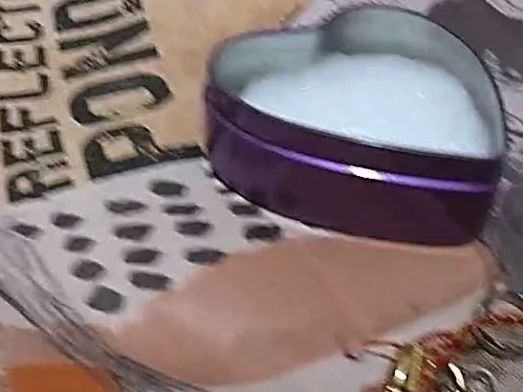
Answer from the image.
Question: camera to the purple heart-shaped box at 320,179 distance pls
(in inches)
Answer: approx. 6.7in

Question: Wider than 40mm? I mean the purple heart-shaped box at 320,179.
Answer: yep

